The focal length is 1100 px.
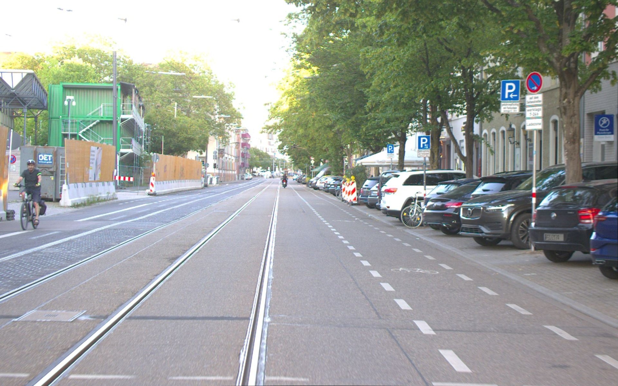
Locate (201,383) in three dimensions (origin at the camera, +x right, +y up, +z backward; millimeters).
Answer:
(-768, -1411, -8043)

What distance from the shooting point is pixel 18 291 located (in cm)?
1384

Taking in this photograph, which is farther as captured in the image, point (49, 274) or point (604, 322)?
point (49, 274)

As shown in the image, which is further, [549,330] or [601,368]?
[549,330]

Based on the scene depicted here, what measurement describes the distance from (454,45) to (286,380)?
962 inches

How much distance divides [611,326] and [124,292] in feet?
19.4

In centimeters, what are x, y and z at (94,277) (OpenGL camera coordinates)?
(-304, -126, -1577)

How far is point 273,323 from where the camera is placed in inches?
453

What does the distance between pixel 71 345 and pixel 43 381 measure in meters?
1.56

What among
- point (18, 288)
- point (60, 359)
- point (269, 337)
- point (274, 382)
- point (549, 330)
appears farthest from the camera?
point (18, 288)

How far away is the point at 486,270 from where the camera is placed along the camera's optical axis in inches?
750

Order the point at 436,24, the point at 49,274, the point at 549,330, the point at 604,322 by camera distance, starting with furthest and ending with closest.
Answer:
the point at 436,24, the point at 49,274, the point at 604,322, the point at 549,330

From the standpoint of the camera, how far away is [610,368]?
940cm

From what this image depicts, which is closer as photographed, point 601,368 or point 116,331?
point 601,368

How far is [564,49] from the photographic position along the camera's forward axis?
854 inches

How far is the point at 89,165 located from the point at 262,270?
36.4 meters

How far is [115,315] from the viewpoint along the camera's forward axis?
38.6 ft

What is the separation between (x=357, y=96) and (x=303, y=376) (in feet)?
155

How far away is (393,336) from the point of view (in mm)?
10717

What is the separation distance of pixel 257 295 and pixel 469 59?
19.2 m

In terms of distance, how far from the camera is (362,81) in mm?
52909

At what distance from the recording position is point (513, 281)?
17097 mm

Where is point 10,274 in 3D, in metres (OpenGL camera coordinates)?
(-4.33, -1.24, -16.13)
